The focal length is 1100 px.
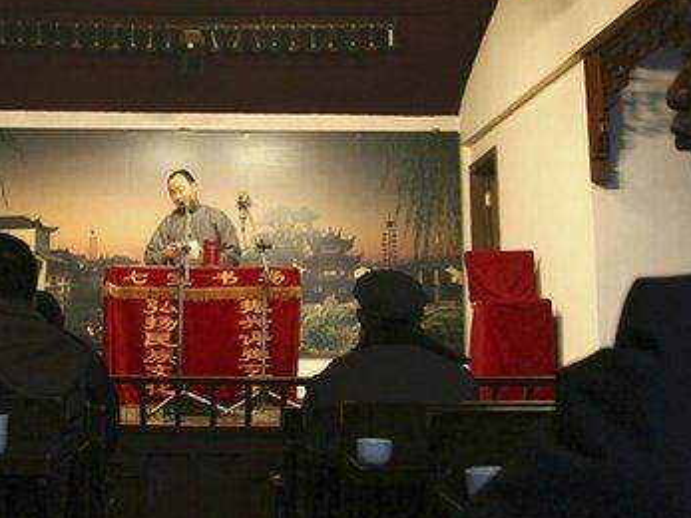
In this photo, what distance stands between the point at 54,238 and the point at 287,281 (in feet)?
12.3

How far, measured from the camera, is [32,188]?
1065cm

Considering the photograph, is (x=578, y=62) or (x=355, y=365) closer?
(x=355, y=365)

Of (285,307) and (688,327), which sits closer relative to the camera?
(688,327)

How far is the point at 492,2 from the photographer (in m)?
10.2

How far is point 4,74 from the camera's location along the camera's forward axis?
34.2 feet

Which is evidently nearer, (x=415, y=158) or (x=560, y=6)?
(x=560, y=6)

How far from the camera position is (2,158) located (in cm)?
1064

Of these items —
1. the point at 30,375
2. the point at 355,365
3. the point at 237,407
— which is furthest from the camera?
the point at 237,407

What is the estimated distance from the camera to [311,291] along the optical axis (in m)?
11.0

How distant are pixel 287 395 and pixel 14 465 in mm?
5590

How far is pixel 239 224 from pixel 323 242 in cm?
88

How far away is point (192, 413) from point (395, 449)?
504 centimetres

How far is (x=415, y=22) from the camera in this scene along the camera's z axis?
1046 cm

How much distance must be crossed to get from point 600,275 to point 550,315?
1.05 meters

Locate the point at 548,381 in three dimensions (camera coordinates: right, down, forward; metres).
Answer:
(1.09, 0.66, 6.20)

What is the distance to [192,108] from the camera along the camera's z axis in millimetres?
10910

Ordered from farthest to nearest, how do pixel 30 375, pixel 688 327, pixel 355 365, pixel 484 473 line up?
1. pixel 355 365
2. pixel 30 375
3. pixel 484 473
4. pixel 688 327

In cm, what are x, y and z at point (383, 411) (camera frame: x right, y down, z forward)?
(9, 37, 276)

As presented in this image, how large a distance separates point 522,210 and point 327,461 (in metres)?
6.40

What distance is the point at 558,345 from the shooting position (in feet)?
27.9

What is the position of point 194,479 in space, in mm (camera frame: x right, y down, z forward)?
(-750, 1077, 5414)

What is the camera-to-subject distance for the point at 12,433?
104 inches
